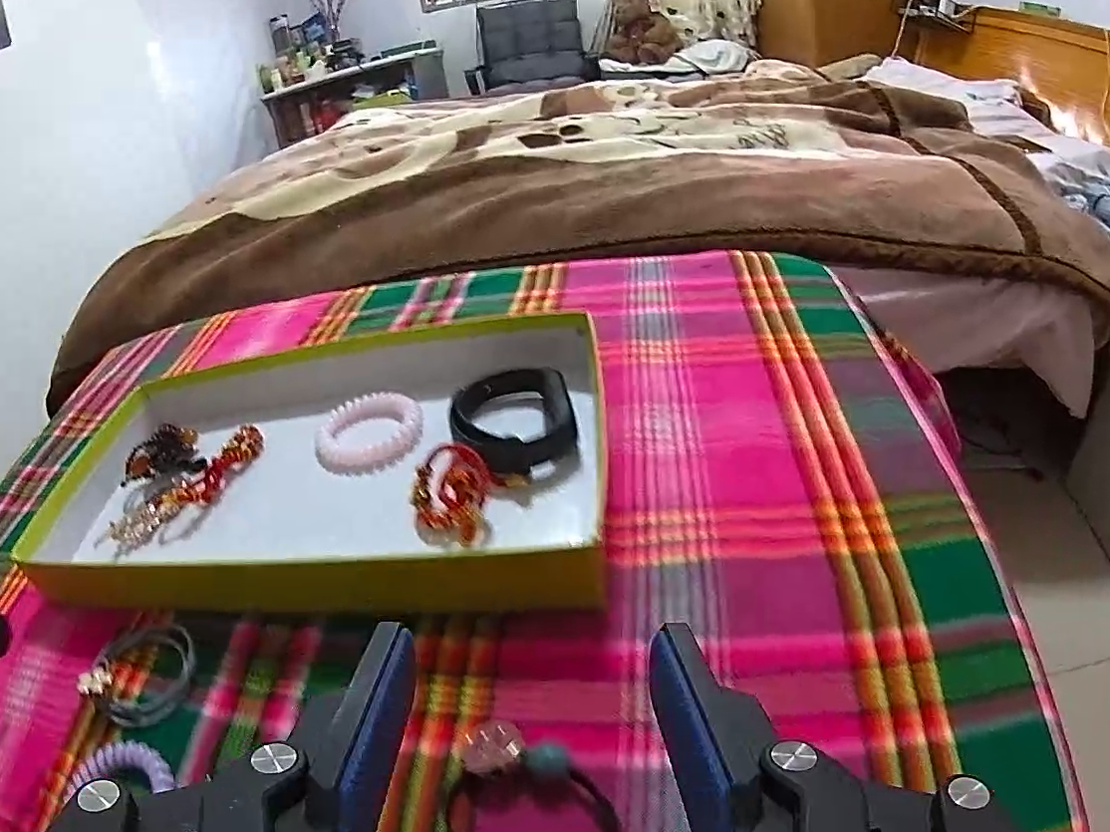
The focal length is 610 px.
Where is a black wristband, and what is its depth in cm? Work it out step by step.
Pixel: (512, 458)
Edges: (466, 446), (569, 399)
Size in the image = √((569 − 466)² + (446 − 399)²) = 113 px
Real size ≈ 4.7 cm
Distance from the camera = focal length × real size / size in the image = 610 × 4.7 / 113 = 25.4 cm
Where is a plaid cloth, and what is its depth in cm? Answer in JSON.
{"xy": [789, 507], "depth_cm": 21.8}
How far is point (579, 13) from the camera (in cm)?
212.8
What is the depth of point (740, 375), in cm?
28.4
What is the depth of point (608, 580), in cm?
20.8
